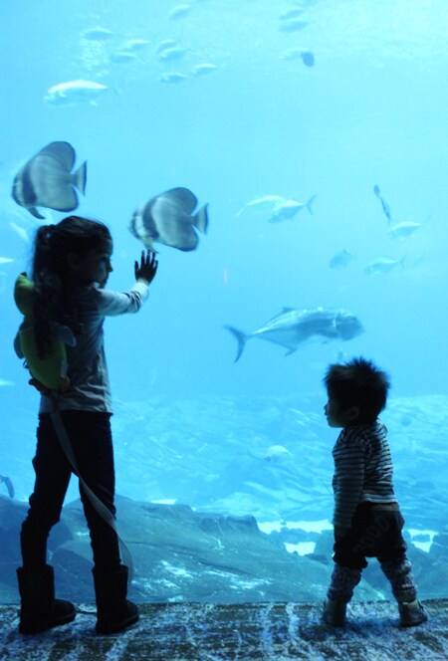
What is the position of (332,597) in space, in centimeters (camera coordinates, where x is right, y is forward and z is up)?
(37, 184, -91)

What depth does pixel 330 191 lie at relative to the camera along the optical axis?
2367 inches

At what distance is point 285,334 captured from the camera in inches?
333

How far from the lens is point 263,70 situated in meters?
32.8

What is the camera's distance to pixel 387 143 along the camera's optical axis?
44.1 meters

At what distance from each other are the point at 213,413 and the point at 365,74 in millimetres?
21541

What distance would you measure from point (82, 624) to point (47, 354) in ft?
3.10

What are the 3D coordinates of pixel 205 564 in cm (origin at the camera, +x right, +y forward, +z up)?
(-22, 643, -279)

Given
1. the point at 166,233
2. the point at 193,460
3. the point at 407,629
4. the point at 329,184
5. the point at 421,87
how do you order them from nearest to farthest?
the point at 407,629
the point at 166,233
the point at 193,460
the point at 421,87
the point at 329,184

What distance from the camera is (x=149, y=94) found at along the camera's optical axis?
35875 millimetres

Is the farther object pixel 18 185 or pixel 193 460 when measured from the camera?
pixel 193 460

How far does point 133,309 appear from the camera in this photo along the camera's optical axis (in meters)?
2.06

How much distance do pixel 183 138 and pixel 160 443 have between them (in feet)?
96.8

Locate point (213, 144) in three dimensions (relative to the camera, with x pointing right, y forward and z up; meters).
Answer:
(-0.88, 45.62, 15.65)

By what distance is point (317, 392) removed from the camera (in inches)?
1118

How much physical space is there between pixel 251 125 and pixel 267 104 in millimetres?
3651

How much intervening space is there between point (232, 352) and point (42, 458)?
6736 centimetres

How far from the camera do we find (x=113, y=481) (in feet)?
6.40

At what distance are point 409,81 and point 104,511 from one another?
36.7m

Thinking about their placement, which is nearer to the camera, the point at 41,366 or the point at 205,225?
the point at 41,366

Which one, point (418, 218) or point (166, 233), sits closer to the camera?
point (166, 233)

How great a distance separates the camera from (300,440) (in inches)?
859

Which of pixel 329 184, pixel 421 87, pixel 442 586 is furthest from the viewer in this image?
pixel 329 184
